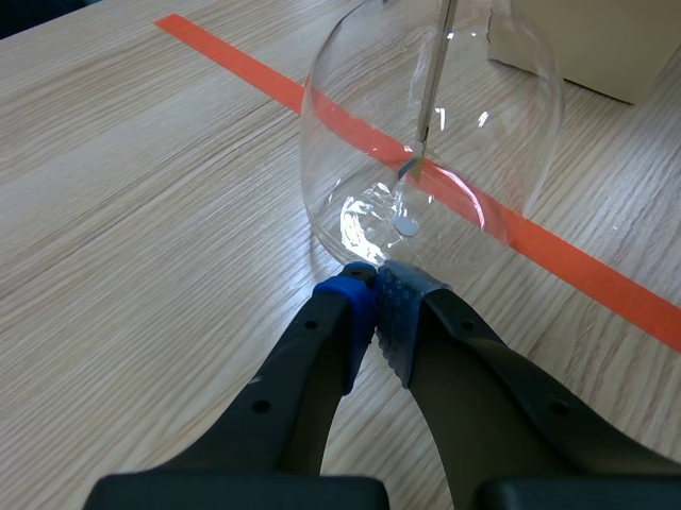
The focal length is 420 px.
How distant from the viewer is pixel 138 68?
270mm

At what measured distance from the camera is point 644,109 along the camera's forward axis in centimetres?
24.1

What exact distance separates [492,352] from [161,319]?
13.4 centimetres

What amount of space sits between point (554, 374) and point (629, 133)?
0.157 metres

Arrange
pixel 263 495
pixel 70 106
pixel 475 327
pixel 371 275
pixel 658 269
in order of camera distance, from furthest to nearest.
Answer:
pixel 70 106
pixel 658 269
pixel 371 275
pixel 475 327
pixel 263 495

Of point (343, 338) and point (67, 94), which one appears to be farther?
point (67, 94)

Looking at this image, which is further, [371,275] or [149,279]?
[149,279]

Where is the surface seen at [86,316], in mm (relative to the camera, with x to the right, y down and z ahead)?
(-107, 22, 173)

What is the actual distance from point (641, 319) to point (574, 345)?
3.3cm

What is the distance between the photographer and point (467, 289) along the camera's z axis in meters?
0.178

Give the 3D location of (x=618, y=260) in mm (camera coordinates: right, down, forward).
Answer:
(122, -1, 184)

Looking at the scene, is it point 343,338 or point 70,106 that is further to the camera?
point 70,106

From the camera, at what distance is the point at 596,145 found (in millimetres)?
225

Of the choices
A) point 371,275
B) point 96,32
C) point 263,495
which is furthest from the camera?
point 96,32

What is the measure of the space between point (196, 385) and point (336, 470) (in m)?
0.061

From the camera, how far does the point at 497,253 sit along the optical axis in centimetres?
18.7

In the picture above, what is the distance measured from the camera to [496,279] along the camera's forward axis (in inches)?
7.09

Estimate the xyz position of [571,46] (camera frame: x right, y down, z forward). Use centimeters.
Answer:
(13.3, -12.8, 24.2)

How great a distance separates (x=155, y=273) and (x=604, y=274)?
196mm

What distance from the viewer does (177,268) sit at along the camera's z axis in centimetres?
18.5

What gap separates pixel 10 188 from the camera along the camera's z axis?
21.3 centimetres

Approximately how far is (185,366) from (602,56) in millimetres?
272

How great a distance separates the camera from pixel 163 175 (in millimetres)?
216
